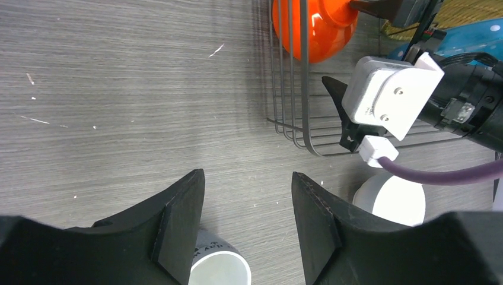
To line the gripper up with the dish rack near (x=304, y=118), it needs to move 53 mm to the right.
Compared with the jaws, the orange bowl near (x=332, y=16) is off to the right.
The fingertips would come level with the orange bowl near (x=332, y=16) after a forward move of 199 mm.
